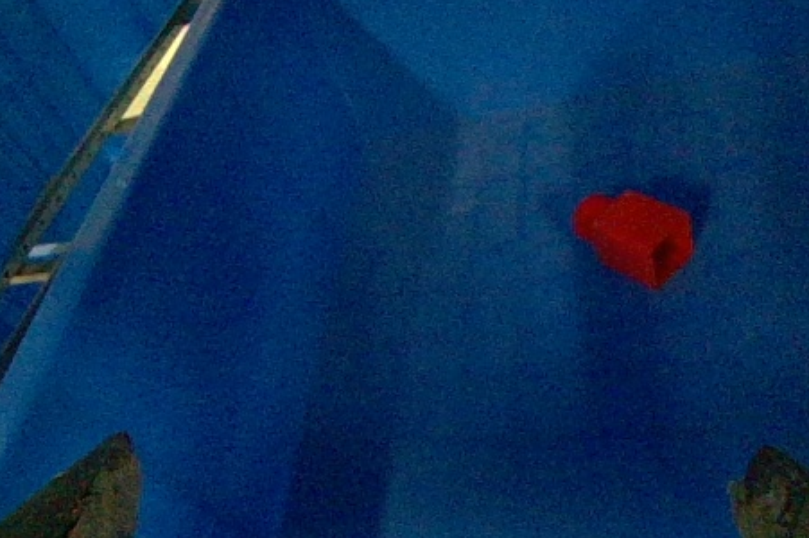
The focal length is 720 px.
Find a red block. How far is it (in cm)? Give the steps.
Pixel: (635, 239)
Edge pixels: (577, 204), (690, 261)
Apparent span = √((690 − 577)² + (261 − 204)²) = 127 px
Real span ≈ 6.6 cm
Distance = focal length × real span ÷ apparent span = 720 × 6.6 ÷ 127 = 37.4 cm
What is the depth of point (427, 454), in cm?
36.8
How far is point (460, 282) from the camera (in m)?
0.43
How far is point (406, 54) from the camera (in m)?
0.48
